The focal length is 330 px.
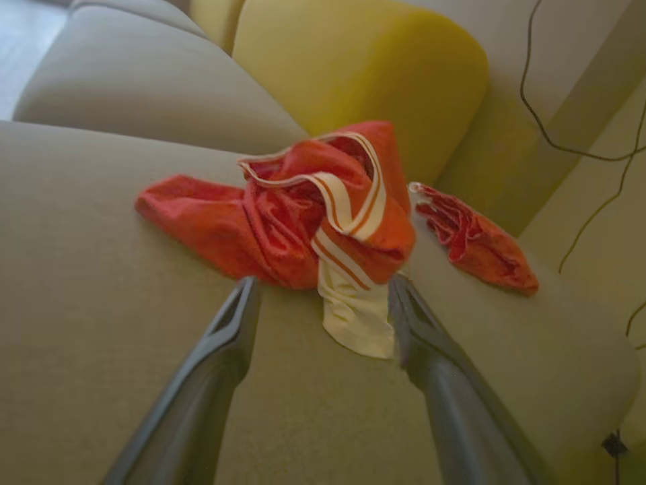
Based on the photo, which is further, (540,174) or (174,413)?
(540,174)

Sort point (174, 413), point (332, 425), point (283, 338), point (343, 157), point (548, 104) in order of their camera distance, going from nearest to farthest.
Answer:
point (174, 413), point (332, 425), point (283, 338), point (343, 157), point (548, 104)

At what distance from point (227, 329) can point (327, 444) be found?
0.496ft

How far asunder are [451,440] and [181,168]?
0.371 metres

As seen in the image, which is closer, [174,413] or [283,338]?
[174,413]

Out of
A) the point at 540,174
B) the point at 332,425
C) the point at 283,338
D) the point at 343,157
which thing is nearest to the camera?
the point at 332,425

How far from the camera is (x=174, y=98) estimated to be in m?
0.636

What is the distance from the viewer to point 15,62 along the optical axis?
1.421 m

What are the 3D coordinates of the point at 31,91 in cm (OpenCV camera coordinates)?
(-47.6, -24.8, 52.4)

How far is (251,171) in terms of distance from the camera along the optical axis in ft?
0.954

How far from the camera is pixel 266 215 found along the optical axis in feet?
0.866

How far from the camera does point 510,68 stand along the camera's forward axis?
2.518 ft

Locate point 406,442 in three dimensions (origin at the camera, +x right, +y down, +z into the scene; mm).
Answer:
(58, 137, 217)

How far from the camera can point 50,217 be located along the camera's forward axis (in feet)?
0.778

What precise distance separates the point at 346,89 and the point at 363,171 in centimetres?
60.2

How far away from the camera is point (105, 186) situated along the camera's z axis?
290 mm

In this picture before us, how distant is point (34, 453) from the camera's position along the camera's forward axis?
135mm

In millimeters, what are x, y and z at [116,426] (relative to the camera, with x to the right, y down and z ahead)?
(-102, 91, 155)

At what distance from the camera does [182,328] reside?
207 mm

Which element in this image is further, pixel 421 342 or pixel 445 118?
pixel 445 118

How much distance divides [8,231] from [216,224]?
137mm

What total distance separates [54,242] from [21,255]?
0.82 inches

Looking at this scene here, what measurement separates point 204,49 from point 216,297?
1.279 metres
